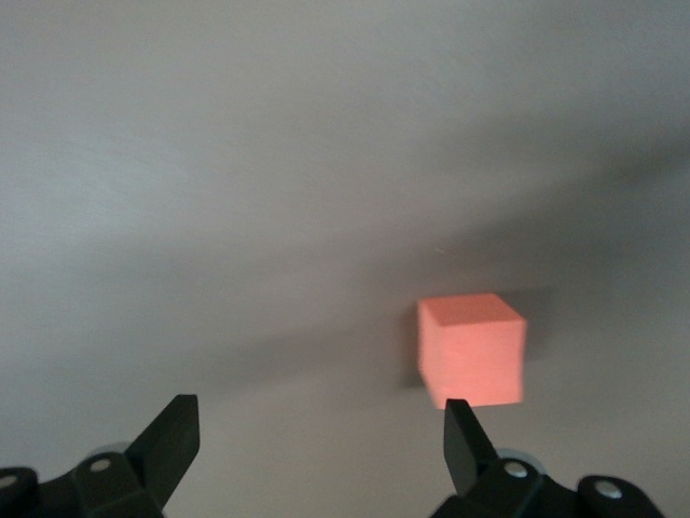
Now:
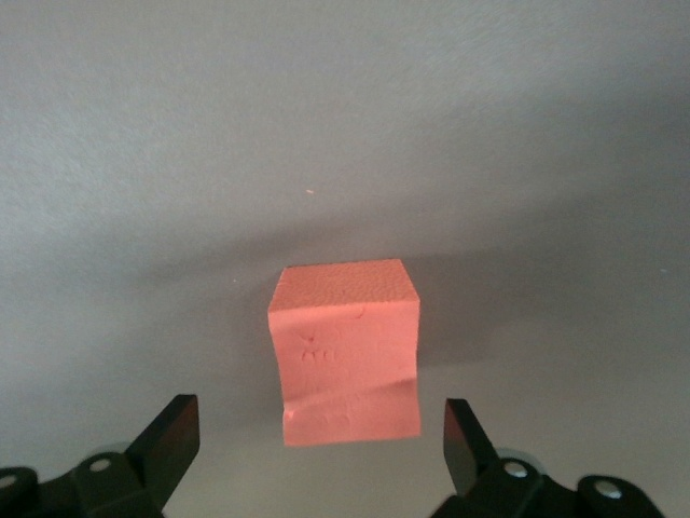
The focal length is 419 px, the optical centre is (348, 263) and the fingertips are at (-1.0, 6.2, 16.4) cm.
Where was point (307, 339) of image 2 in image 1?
[461, 345]
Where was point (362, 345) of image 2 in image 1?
[490, 348]
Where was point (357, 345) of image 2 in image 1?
[487, 348]
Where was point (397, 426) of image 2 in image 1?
[507, 396]
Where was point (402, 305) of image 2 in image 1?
[515, 324]
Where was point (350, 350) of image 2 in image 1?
[484, 351]
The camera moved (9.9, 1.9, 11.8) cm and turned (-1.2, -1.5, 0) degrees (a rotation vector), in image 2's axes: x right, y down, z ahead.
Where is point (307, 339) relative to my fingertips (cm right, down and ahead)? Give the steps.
In image 1: (461, 345)
Lens distortion: small
With the camera's turn undone = (461, 345) rotated by (1.2, 1.5, 0) degrees = (472, 336)
Parallax in x = 472 - 307 = 165 px
Pixels from centre = 472 - 348 = 124 px
Depth = (focal length * move right - pixels from centre * move ahead) / parallax = (419 * 9.9 - 124 * 11.8) / 165 = (4148.1 - 1463.2) / 165 = 2684.9 / 165 = 16.3 cm
Right of the camera = (x - centre x) * depth / focal length = (307 - 348) * 16.3 / 419 = -1.6 cm
Down from the camera = (y - centre y) * depth / focal length = (339 - 263) * 16.3 / 419 = 3.0 cm
From the fingertips = (right, down, depth) - fingertips = (-1.6, 3.0, 16.3) - (-1.0, 6.2, 16.4) = (-0.6, -3.2, -0.1) cm
Is that point where the fingertips would close? no
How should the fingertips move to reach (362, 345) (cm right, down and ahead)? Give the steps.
In image 1: (490, 348)
Lens distortion: small
With the camera's turn undone = (490, 348) rotated by (1.2, 1.5, 0) degrees = (502, 340)
Parallax in x = 502 - 362 = 140 px
Pixels from centre = 502 - 348 = 154 px
Depth = (focal length * move right - pixels from centre * move ahead) / parallax = (419 * 9.9 - 154 * 11.8) / 140 = (4148.1 - 1817.2) / 140 = 2330.9 / 140 = 16.6 cm
Right of the camera = (x - centre x) * depth / focal length = (362 - 348) * 16.6 / 419 = 0.6 cm
Down from the camera = (y - centre y) * depth / focal length = (345 - 263) * 16.6 / 419 = 3.2 cm
From the fingertips = (right, down, depth) - fingertips = (0.6, 3.2, 16.6) - (-1.0, 6.2, 16.4) = (1.6, -3.0, 0.2) cm
Is that point where the fingertips would close? no
